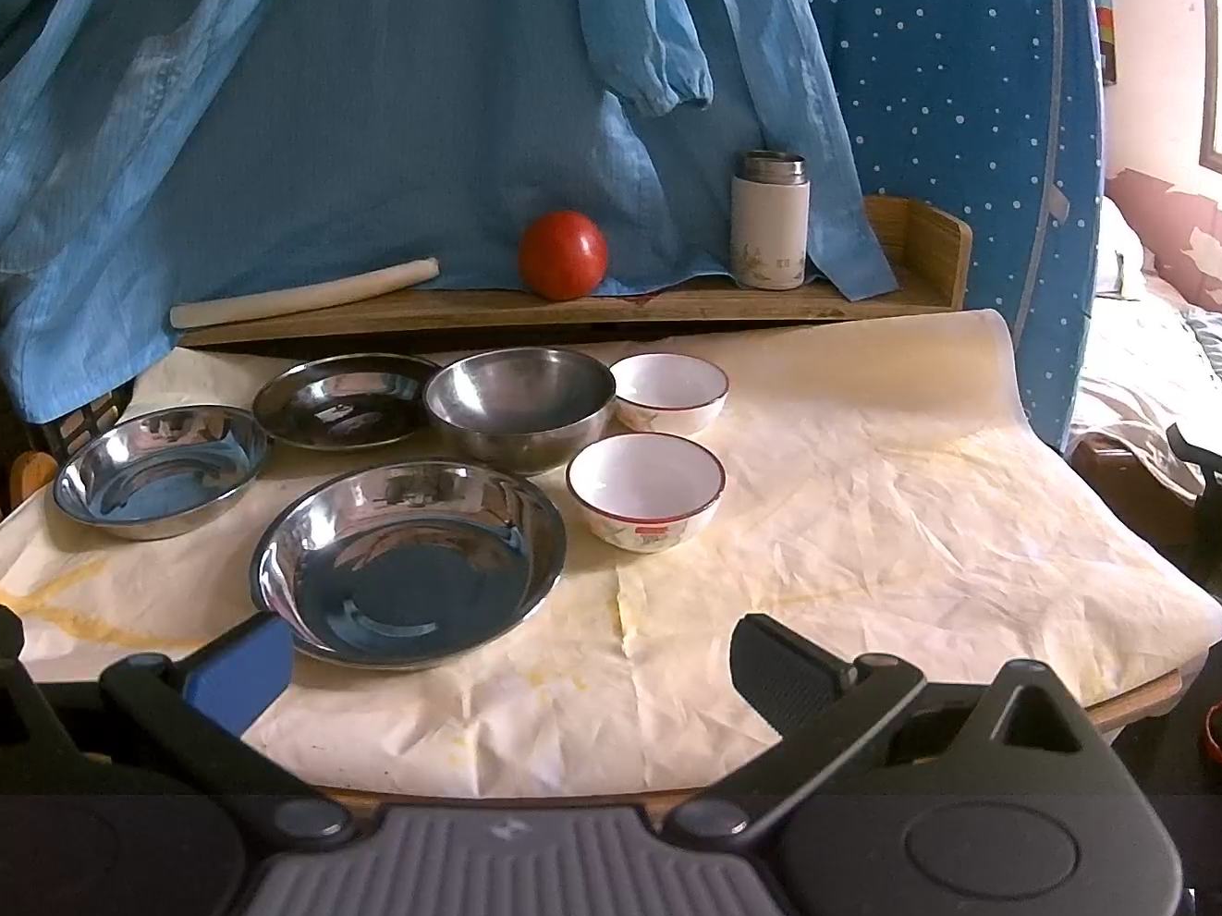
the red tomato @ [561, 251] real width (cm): 6.9
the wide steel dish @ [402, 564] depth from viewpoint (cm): 36.0
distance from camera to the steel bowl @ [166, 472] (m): 0.443
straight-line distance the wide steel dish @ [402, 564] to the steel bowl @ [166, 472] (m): 0.209
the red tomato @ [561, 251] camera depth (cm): 50.2
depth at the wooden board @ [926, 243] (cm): 51.5
